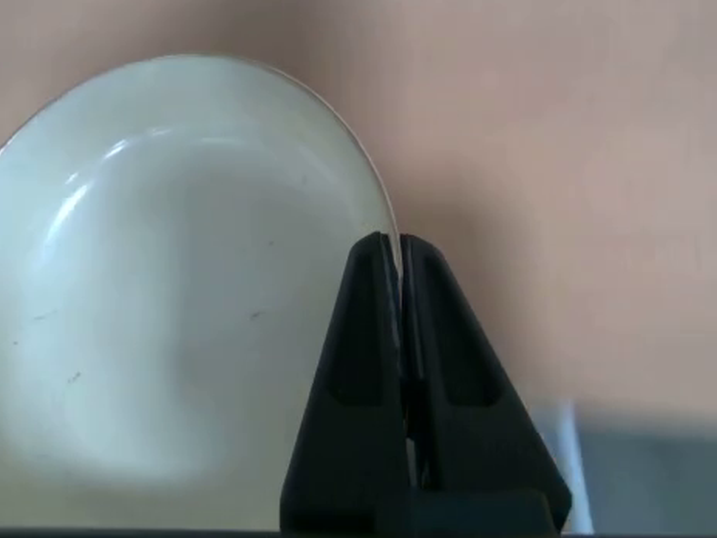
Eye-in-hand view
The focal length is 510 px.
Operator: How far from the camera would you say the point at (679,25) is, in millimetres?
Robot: 175 mm, roughly.
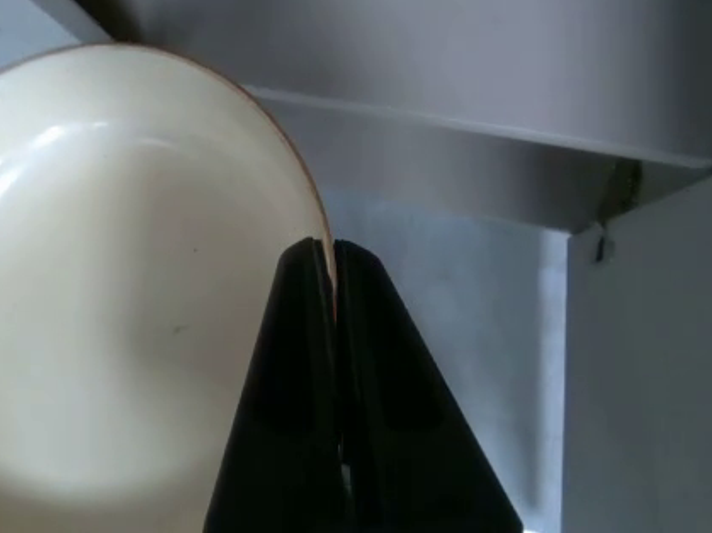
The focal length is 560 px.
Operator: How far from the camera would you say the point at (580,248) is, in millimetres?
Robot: 612 mm, roughly.
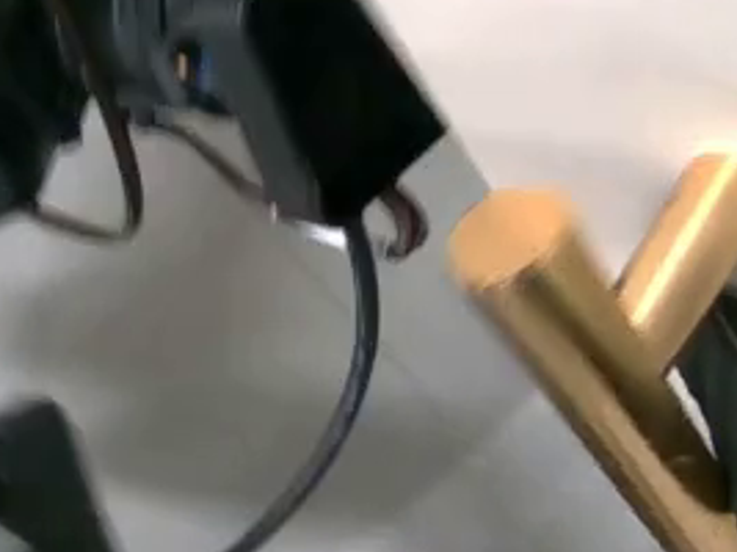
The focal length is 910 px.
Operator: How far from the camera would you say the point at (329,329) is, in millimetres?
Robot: 735 mm, roughly.
